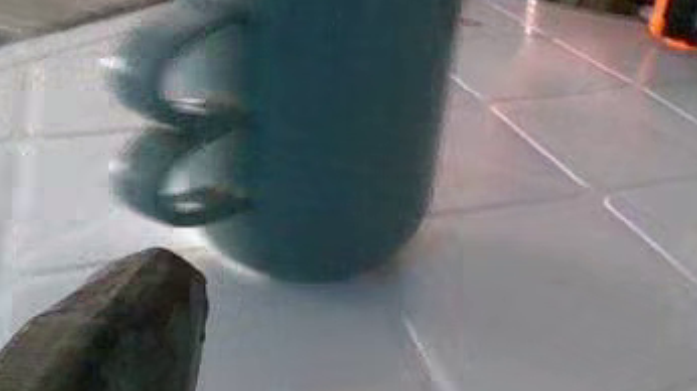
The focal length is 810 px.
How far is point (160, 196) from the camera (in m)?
0.19
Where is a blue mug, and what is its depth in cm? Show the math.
Location: (303, 97)
Endpoints: (108, 71), (442, 122)
Apparent span = sqrt((442 - 108)^2 + (122 - 71)^2) = 338 px
Physical span ≈ 8.4 cm
Distance from the camera = focal length * physical span / apparent span = 810 * 8.4 / 338 = 20.1 cm
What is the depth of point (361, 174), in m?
0.21
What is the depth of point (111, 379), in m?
0.07
